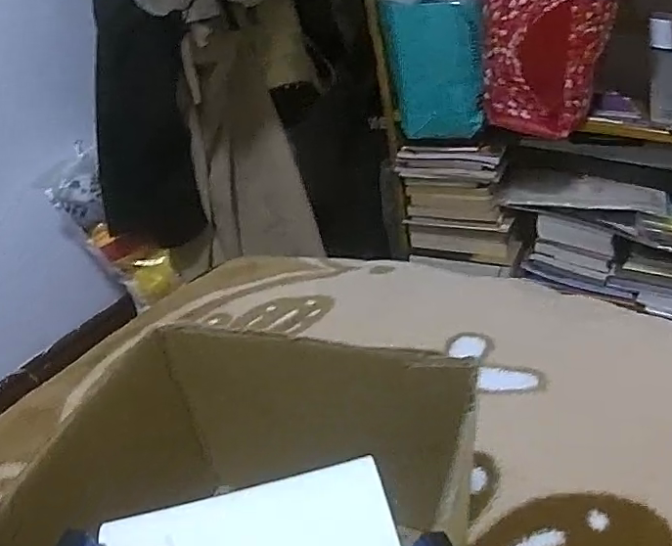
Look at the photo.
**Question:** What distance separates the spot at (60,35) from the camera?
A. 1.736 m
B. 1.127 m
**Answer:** B

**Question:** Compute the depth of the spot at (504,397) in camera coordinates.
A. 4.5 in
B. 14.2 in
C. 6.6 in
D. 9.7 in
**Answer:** B

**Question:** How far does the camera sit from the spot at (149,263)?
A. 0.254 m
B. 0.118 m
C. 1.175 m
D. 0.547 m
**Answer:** C

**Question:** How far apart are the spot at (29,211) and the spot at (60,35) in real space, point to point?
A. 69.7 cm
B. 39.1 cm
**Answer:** B

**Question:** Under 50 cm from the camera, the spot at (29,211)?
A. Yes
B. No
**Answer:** B

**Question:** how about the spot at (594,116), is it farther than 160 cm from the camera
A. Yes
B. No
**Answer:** B

